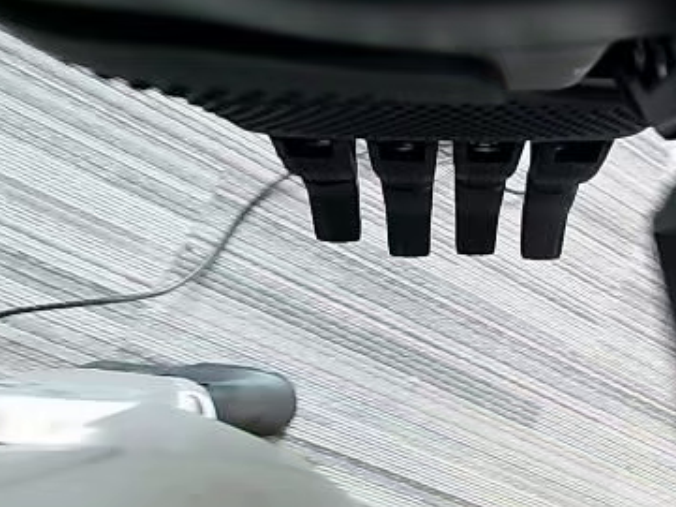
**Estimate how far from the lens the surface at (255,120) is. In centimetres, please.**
9.3 centimetres, roughly.

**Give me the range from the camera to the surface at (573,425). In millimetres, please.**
The surface at (573,425) sits about 670 millimetres away.

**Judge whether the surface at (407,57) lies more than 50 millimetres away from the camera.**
Yes

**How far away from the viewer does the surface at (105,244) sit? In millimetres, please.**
The depth is 620 millimetres.

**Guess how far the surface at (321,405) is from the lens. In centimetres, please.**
Somewhere near 63.6 centimetres.

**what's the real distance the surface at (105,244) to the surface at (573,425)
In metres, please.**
0.562 metres or so.

